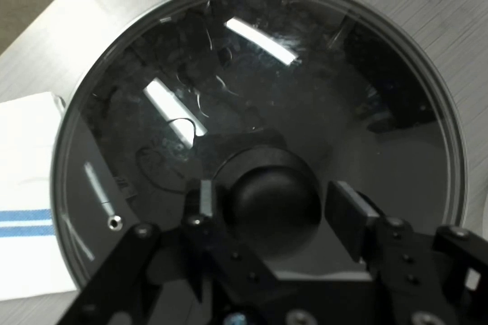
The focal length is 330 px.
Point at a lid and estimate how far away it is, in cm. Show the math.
Location: (230, 76)
Edge pixels: (56, 146), (457, 127)
Apparent span = sqrt((457 - 56)^2 + (146 - 127)^2) = 401 px
Real span: about 24.7 cm
Distance from the camera = focal length * real span / apparent span = 330 * 24.7 / 401 = 20.3 cm
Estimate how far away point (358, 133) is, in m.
0.207
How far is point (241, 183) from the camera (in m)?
0.151
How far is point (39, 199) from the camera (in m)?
0.307
